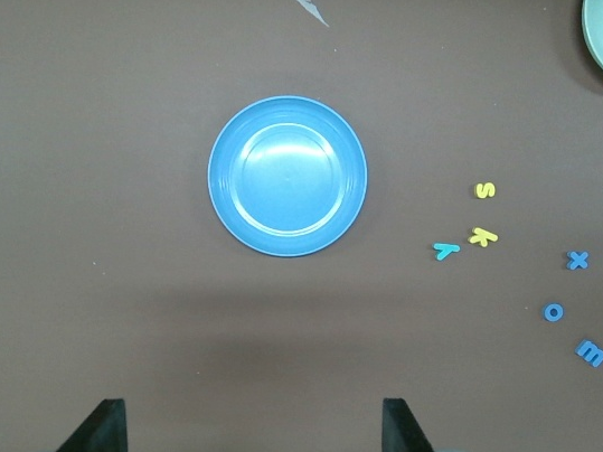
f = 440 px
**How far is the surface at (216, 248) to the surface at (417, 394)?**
About 341 millimeters

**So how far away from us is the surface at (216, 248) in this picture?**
About 566 millimeters

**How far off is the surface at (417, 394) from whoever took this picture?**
About 596 millimeters

